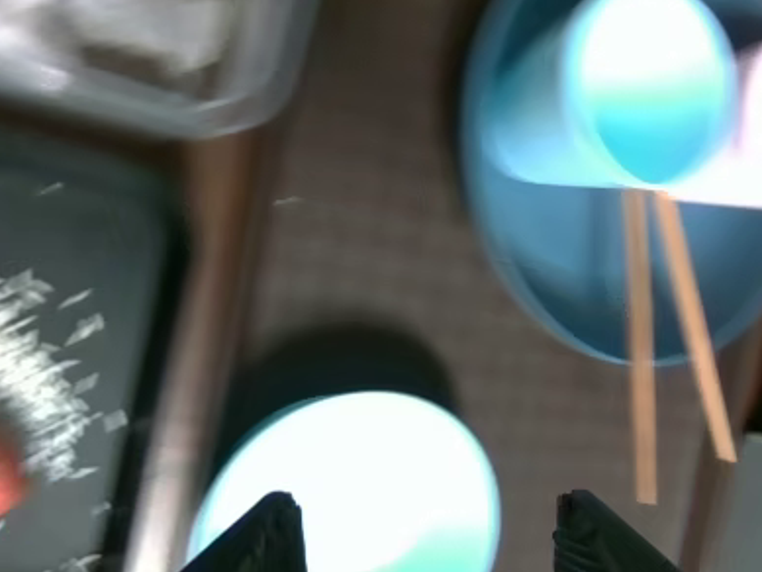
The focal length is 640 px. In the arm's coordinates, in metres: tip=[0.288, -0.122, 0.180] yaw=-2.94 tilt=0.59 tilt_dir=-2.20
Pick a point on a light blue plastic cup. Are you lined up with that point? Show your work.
Light blue plastic cup: at (610, 108)
Spot straight below the gripper: (220, 350)
Gap right in the image ~ 0.158 m
Gap up in the image ~ 0.104 m
Image right, in the arm's axes = (cos(yaw), sin(yaw)) = (cos(-2.94), sin(-2.94)) = (-0.980, -0.200)
Image up, in the arm's axes = (-sin(yaw), cos(yaw)) = (0.200, -0.980)
Move = gap right * image right + gap up * image up = 0.158 * (-0.980, -0.200) + 0.104 * (0.200, -0.980) = (-0.134, -0.134) m
Target = tip + move = (0.288, -0.122) + (-0.134, -0.134) = (0.154, -0.256) m
Length of the move = sqrt((-0.134)**2 + (-0.134)**2) = 0.190 m
Lined up (within 0.02 m)? 0.190 >= 0.02, so no
